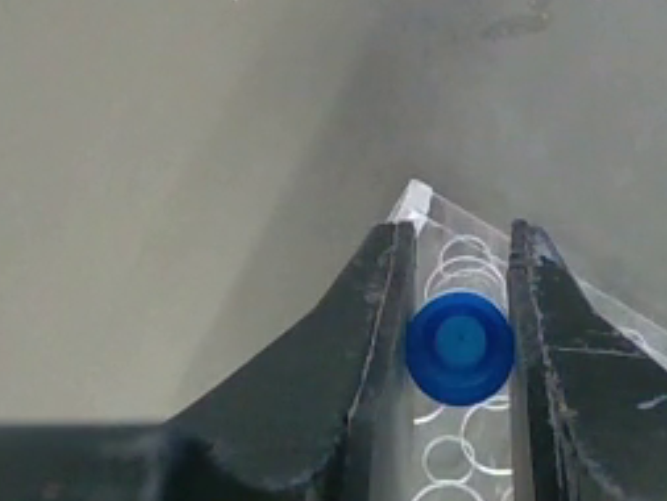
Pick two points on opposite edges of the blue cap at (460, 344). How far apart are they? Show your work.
Actual size ≈ 1.3 cm
Edges: (460, 294), (460, 404)
Size in the image = 404 − 294 = 110 px
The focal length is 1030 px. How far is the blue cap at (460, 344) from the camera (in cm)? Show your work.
Depth = focal length × actual size / size in the image = 1030 × 1.3 / 110 = 12.2 cm
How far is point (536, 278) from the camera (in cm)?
12.0
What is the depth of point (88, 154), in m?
0.215
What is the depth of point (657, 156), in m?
0.214
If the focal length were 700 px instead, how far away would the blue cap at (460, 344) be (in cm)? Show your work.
Depth = focal length × actual size / size in the image = 700 × 1.3 / 110 = 8.3 cm
